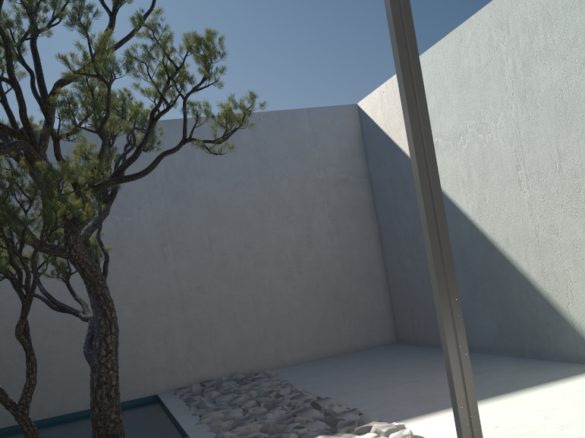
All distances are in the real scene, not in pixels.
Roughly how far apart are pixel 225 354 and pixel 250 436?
112 inches

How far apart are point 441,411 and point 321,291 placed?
3467 millimetres

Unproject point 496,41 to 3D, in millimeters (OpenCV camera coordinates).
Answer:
(404, -351, 1341)

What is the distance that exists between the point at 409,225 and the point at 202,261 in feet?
7.11

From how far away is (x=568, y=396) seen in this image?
129 cm

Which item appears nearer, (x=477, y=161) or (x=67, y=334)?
(x=477, y=161)

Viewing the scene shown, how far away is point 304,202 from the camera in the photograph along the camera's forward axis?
7.40 meters

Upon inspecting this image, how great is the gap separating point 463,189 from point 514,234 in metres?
0.14

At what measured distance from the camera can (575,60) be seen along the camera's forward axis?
139 cm

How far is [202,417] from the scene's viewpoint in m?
4.98

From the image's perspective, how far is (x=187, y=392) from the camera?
635 centimetres

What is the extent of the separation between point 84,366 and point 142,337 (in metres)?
0.60

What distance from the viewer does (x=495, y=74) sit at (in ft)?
4.37

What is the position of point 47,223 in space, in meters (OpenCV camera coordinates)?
(-1.12, 0.03, 3.14)

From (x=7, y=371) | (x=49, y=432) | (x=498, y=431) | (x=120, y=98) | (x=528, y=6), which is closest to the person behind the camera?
(x=498, y=431)

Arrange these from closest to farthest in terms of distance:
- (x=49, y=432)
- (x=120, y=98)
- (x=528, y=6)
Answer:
(x=528, y=6) < (x=120, y=98) < (x=49, y=432)

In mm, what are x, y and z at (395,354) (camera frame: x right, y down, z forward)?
(1034, 1356, 6608)

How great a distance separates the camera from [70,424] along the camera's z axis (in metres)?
6.09

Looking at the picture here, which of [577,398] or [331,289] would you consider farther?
[331,289]

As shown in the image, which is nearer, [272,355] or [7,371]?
[7,371]

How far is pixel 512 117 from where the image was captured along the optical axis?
52.4 inches

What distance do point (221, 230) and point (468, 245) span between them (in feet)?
19.5

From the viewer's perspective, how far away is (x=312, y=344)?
285 inches
